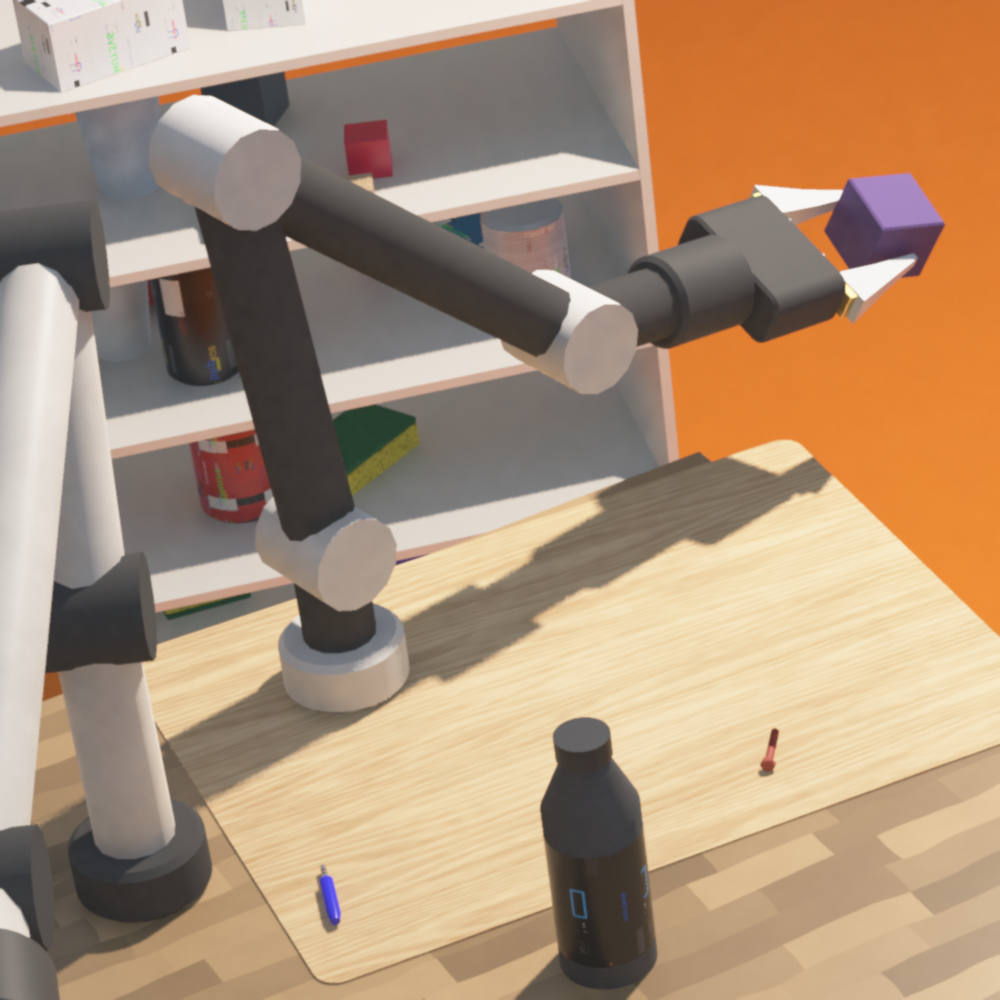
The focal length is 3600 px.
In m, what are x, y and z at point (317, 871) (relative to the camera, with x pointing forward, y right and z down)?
(2.012, -0.102, 0.207)

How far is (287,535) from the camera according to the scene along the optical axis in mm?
2092

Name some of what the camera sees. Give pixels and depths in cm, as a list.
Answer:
- plug (329,897): 197.8 cm
- bottle (597,861): 185.6 cm

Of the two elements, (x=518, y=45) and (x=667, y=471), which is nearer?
(x=667, y=471)

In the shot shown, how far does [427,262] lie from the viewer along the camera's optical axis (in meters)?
2.045

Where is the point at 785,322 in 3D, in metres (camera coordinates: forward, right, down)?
(2.226, 0.176, -0.110)

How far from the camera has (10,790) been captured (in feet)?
5.549

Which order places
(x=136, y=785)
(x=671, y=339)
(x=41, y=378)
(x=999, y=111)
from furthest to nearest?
1. (x=999, y=111)
2. (x=671, y=339)
3. (x=136, y=785)
4. (x=41, y=378)

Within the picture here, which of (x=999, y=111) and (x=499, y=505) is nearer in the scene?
(x=499, y=505)

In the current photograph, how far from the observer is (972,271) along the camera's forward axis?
4.270 m

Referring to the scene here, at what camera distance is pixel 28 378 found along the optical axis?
5.973 ft

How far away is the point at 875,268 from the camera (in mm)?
2282

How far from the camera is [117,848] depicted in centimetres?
198.2

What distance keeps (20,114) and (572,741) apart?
4.221 ft

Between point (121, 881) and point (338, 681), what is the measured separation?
21.0 cm

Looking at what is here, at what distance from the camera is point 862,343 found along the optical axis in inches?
163.70

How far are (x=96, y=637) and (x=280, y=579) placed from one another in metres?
1.360

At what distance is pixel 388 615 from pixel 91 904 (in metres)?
0.274
